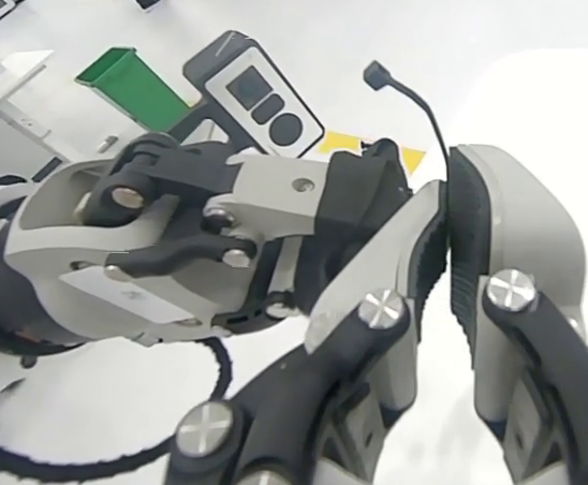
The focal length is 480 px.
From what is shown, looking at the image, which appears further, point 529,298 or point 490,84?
point 490,84

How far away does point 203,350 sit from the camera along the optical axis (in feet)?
5.588

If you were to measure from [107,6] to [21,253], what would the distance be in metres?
6.098

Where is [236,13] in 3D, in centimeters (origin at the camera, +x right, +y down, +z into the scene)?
(-39.4, -168.3, 357.9)

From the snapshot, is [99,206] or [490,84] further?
[490,84]

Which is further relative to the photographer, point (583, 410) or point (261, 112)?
point (261, 112)

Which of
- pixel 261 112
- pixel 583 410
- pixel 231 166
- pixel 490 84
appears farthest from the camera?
pixel 490 84

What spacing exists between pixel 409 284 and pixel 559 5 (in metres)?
1.866

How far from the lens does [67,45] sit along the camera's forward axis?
205.36 inches

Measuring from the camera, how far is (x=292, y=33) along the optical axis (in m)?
2.772

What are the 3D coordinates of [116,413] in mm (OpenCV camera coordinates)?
(-490, 502, 1801)

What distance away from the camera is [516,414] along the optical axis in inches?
3.26

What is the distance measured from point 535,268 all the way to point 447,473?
0.240m

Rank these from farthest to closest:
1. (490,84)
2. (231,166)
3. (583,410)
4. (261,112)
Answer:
(490,84), (261,112), (231,166), (583,410)

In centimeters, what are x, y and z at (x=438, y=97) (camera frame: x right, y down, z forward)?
(51.5, -52.6, 162.1)

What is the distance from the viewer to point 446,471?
0.289m

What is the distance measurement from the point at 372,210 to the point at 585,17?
1.708 meters

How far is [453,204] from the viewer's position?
111 mm

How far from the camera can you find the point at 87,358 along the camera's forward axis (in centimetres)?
208.9

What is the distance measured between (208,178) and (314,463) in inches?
3.90

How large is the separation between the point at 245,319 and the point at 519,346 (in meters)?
0.117

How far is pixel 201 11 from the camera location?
13.411ft

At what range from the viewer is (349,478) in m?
0.067
